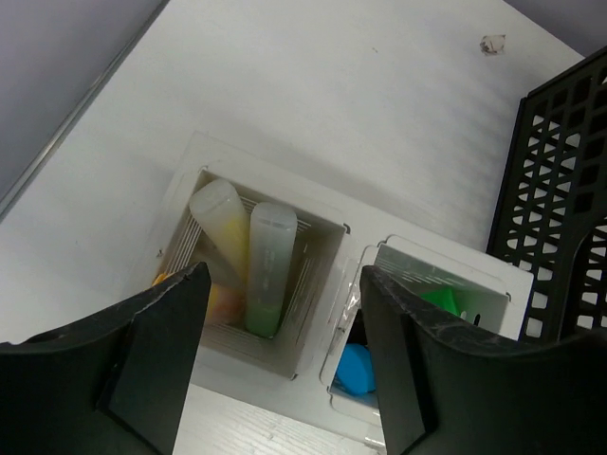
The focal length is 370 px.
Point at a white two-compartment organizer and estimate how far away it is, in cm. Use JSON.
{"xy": [283, 374], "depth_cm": 16.9}
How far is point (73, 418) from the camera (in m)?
0.07
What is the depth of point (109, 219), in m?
0.29
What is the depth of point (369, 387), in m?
0.18
